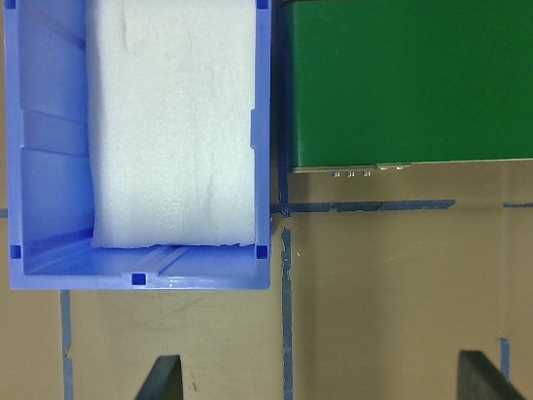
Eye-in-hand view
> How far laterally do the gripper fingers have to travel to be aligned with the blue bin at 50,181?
21.2 cm to the left
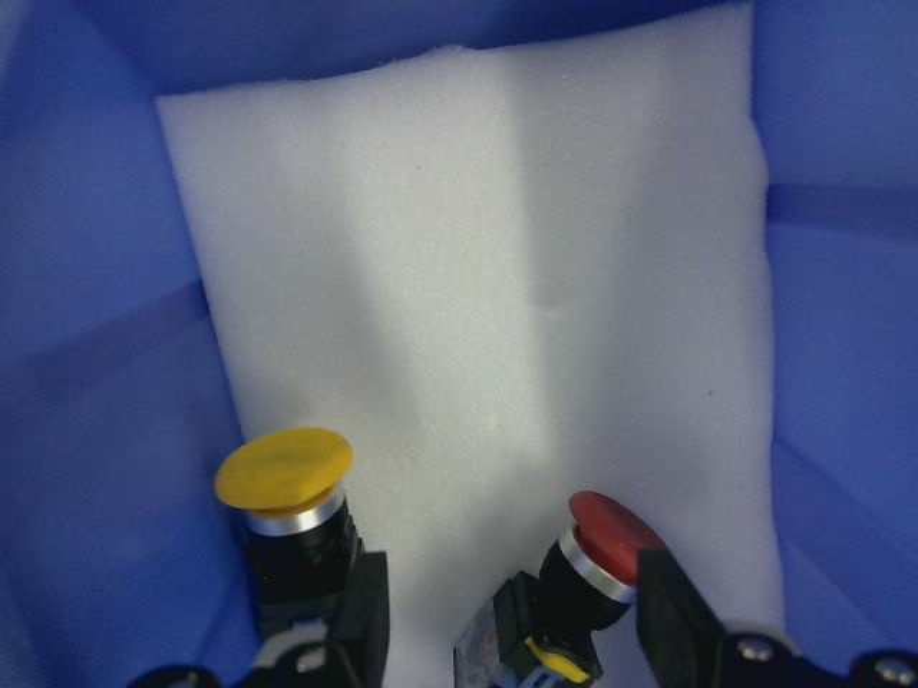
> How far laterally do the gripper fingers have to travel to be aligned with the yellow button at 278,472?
6.3 cm to the left
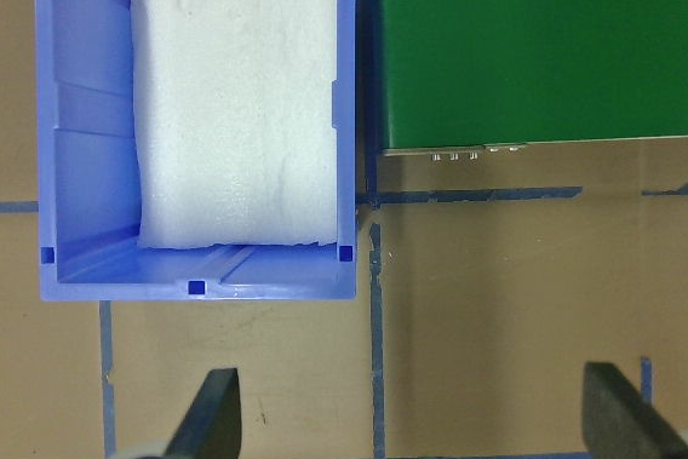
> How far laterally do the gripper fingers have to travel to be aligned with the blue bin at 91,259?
20.6 cm to the left
